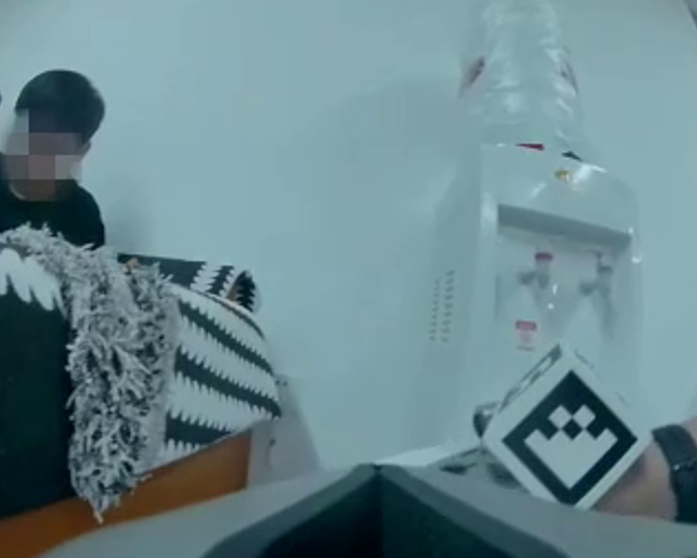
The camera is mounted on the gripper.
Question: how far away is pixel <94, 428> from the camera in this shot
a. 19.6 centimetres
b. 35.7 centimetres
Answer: a

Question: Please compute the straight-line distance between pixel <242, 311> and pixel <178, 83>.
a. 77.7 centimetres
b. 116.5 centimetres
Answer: a

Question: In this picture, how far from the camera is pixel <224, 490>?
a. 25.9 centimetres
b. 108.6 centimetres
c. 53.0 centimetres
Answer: c

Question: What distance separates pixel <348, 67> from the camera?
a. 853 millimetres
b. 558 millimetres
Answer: a

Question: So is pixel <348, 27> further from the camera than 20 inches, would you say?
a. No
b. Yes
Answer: b

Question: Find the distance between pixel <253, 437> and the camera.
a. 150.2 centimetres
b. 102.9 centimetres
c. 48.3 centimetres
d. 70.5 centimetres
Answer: d

